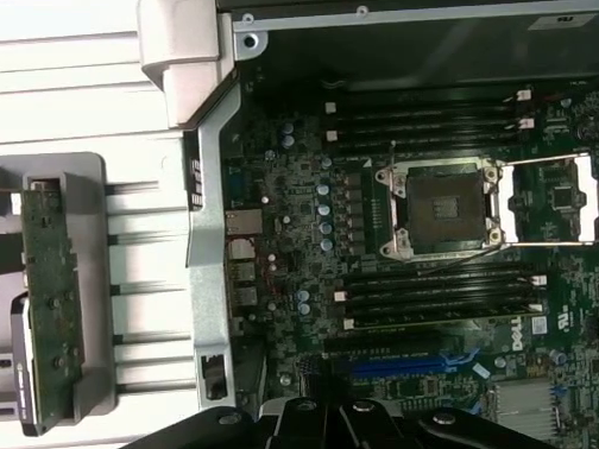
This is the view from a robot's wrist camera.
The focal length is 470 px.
gpu pixel:
<51, 297>
processor socket (x, y):
<442, 207>
motherboard in view:
Y
